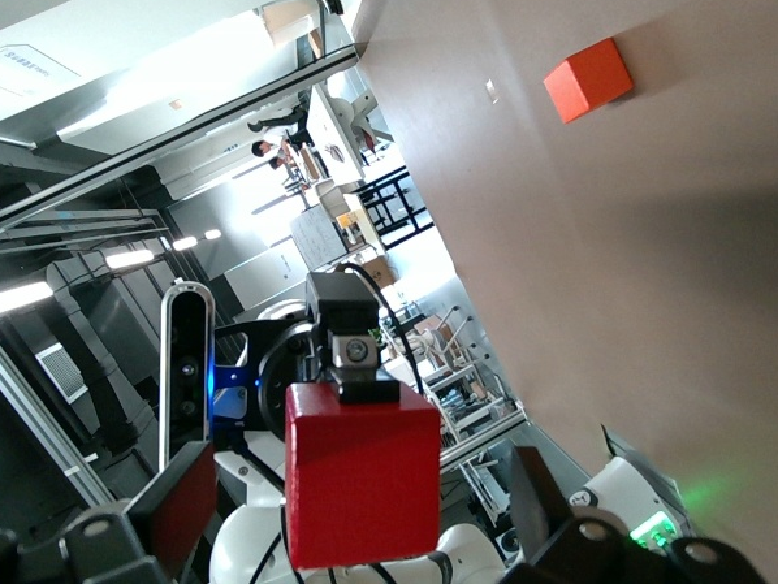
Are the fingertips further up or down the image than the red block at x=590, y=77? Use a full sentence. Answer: The fingertips are further down in the image.
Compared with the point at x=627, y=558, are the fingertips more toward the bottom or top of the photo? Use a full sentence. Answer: The fingertips are closer to the top edge than the point at x=627, y=558.
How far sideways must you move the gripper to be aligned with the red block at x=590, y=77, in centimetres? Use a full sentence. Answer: The left/right gap between the gripper fingers and the red block at x=590, y=77 measures 17.5 centimetres right.
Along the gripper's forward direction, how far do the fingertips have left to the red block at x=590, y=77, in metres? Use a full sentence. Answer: Ignoring sideways offset, the red block at x=590, y=77 is ahead of the fingertips along the gripper's pointing direction by 0.289 metres.
